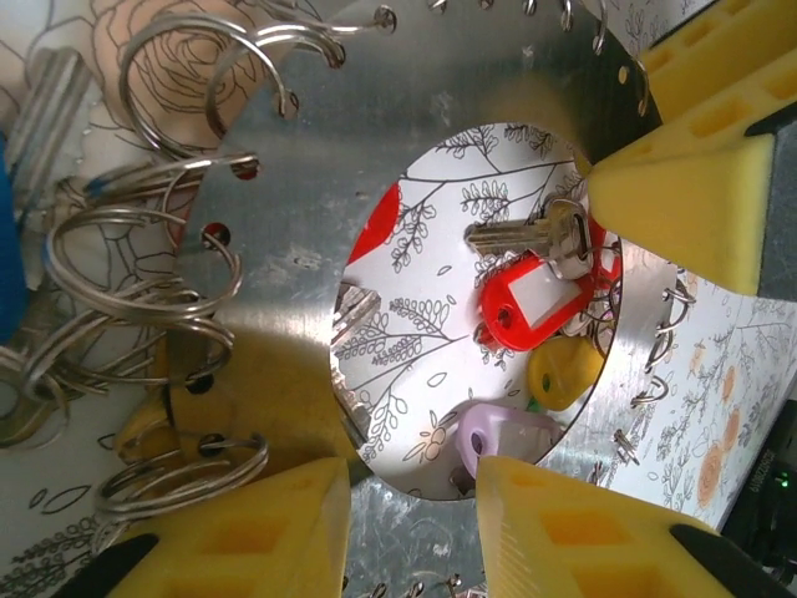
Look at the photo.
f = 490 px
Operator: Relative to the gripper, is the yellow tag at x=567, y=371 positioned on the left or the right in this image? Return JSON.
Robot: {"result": "right"}
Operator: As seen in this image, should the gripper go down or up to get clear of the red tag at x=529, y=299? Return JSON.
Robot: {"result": "down"}
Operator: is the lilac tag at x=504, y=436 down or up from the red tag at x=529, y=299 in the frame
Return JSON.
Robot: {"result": "down"}
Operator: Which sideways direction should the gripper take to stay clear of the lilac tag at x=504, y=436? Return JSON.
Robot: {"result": "left"}
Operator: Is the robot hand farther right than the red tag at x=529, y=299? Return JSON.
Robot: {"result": false}
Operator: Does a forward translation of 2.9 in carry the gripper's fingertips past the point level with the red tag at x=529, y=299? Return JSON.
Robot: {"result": true}
